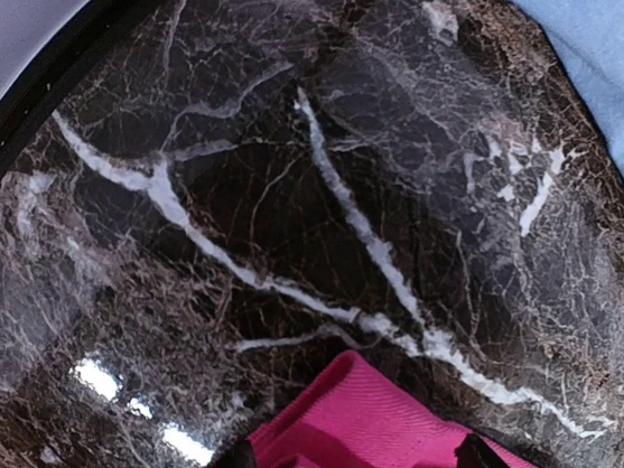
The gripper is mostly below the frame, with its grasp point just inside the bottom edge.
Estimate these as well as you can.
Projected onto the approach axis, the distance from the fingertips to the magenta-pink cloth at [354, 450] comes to 0.4 in.
